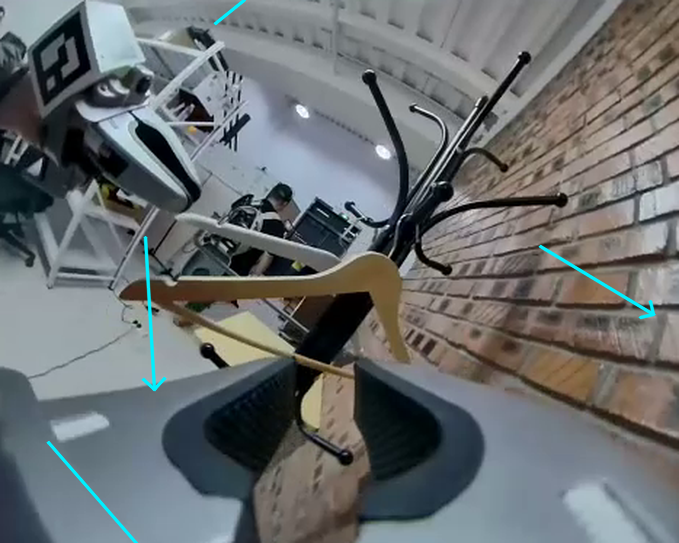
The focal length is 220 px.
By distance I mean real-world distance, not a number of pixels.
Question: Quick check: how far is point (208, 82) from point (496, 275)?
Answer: 1.85 m

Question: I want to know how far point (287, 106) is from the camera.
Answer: 4.76 m

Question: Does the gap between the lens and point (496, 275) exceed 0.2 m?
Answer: Yes

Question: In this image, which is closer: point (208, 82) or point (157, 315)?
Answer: Point (208, 82)

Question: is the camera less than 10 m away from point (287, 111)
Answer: Yes

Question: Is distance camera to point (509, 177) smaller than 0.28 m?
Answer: No

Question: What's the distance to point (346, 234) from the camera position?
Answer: 5.63 m

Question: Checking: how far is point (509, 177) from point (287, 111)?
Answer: 6.02 m

